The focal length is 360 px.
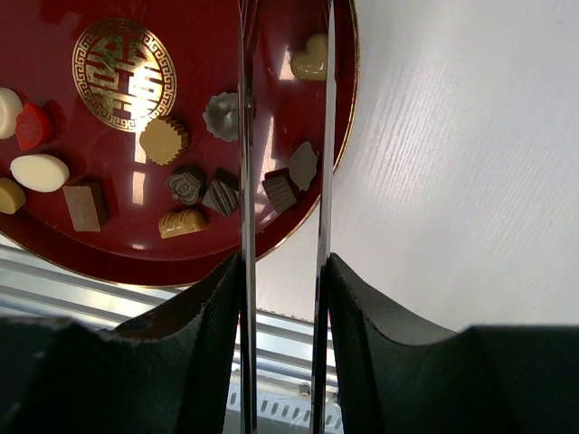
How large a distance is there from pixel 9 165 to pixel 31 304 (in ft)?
0.45

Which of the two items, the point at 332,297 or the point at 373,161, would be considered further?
the point at 373,161

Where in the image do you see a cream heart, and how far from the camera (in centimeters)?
[313, 56], 21.0 centimeters

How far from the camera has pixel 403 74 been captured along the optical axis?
8.74 inches

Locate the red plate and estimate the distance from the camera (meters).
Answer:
(272, 108), 0.233 meters

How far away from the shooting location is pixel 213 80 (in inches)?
8.99

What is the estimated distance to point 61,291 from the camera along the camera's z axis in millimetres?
314

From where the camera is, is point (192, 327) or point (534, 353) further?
point (192, 327)

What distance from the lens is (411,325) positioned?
0.07 m

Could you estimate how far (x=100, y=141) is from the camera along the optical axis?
25.0 centimetres

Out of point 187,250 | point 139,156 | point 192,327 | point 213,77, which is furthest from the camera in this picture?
point 187,250

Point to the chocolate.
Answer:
(280,191)

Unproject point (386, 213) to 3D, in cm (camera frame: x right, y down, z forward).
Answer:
(7.1, -0.2, 26.2)

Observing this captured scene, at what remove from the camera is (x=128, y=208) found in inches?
10.63

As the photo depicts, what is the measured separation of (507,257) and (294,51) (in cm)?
21.7

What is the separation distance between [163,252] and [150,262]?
0.045 feet

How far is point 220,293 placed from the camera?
0.320ft

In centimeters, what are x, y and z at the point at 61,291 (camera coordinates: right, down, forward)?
(-20.5, 6.7, 31.4)

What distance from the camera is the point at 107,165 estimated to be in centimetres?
25.7

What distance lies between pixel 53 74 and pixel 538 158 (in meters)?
0.33
